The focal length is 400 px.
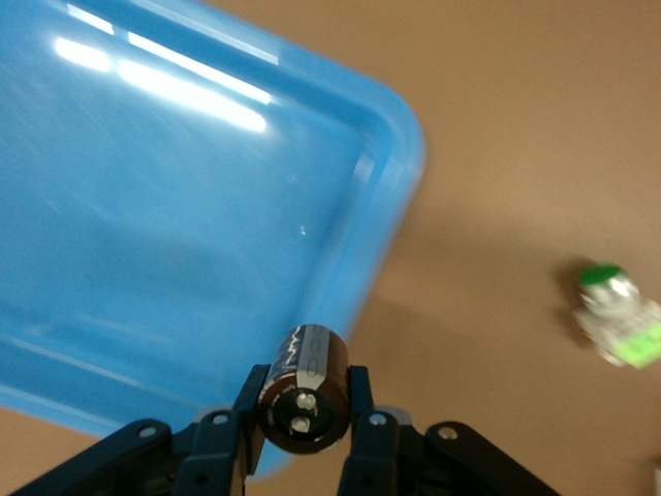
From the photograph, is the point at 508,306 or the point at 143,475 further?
the point at 508,306

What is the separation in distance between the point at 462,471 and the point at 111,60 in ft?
0.876

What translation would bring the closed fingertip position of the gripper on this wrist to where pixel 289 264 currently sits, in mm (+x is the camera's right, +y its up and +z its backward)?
(-19, 55, -100)

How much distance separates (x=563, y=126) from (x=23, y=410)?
1.267 feet

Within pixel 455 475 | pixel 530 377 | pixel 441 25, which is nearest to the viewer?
pixel 455 475

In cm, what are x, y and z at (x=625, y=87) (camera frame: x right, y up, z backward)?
(18.0, 10.2, -24.6)

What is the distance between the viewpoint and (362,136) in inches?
9.64

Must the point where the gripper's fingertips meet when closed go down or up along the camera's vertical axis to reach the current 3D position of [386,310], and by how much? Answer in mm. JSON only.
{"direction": "up", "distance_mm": 23}

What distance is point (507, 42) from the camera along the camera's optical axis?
23.7cm

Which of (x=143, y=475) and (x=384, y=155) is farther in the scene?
(x=384, y=155)

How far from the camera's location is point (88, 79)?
0.765 feet

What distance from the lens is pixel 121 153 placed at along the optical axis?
9.58 inches

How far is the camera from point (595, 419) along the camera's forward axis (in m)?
0.301

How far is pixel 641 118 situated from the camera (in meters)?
0.250

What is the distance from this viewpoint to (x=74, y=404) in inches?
10.16

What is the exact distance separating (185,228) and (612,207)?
0.921ft

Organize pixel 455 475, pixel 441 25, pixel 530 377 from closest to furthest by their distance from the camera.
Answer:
pixel 455 475, pixel 441 25, pixel 530 377

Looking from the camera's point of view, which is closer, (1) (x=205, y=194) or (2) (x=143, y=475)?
(2) (x=143, y=475)

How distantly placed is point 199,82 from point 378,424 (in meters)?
0.213

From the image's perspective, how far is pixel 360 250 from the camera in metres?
0.243

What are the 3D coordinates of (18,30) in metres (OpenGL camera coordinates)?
(-0.179, 0.126, -0.226)

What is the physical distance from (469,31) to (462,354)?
21.0 centimetres

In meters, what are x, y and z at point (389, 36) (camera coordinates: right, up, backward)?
(0.033, 0.127, -0.235)

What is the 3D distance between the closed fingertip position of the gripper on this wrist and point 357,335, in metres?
0.117

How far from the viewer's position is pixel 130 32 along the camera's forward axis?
22.7 centimetres

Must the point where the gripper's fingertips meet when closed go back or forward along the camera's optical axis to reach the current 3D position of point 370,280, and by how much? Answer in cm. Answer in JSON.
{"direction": "forward", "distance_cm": 10.4}

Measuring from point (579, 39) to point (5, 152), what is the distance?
354 mm
